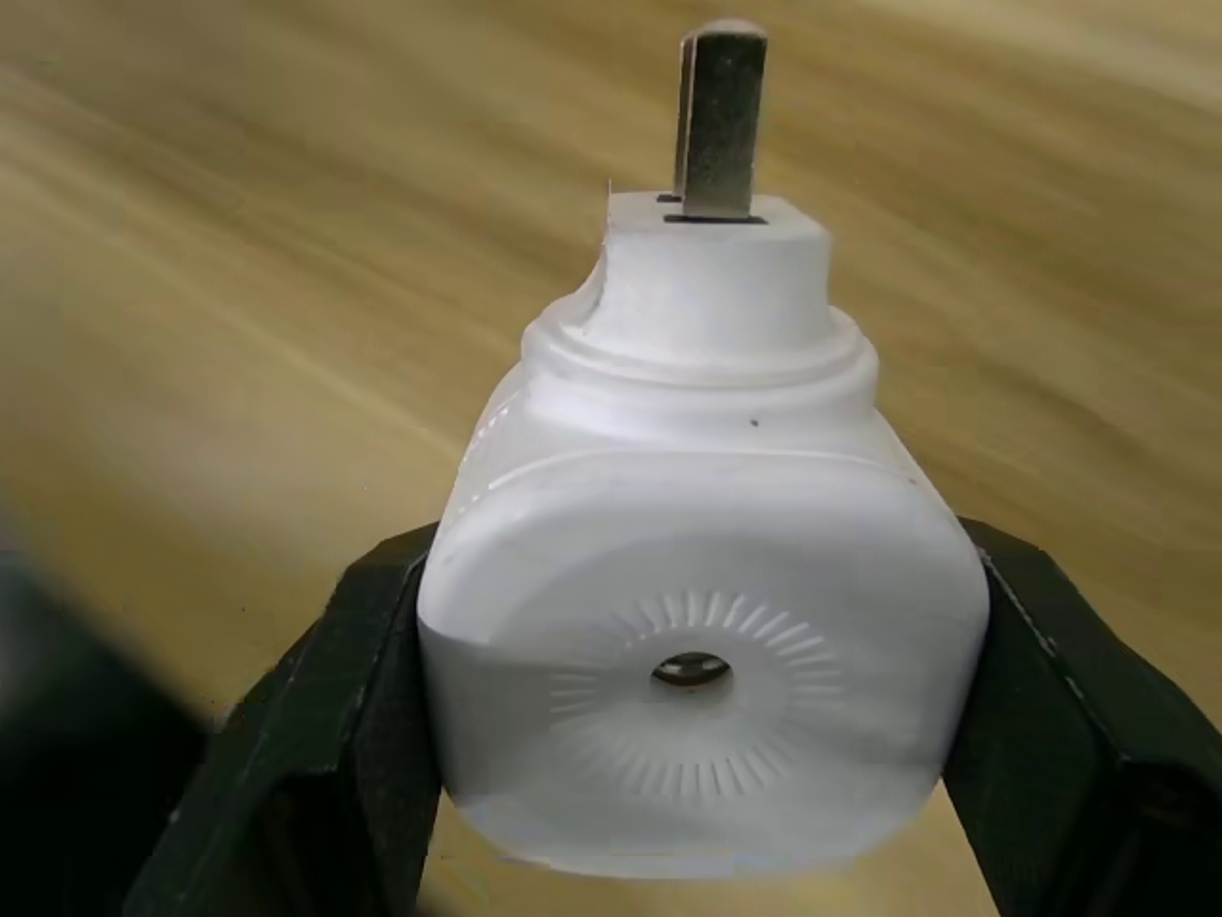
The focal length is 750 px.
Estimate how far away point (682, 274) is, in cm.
6.6
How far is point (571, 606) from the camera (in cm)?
6.8
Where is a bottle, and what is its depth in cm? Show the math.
Position in the image: (707, 597)
Edges: (421, 589), (873, 403)
Size in pixels = √((873 - 421)² + (589 - 403)²) = 489 px
True size ≈ 4.7 cm
Distance = focal length · true size / size in pixels = 750 · 4.7 / 489 = 7.2 cm
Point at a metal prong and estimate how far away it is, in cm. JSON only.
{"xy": [722, 52], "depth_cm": 6.7}
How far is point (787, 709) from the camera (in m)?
0.076
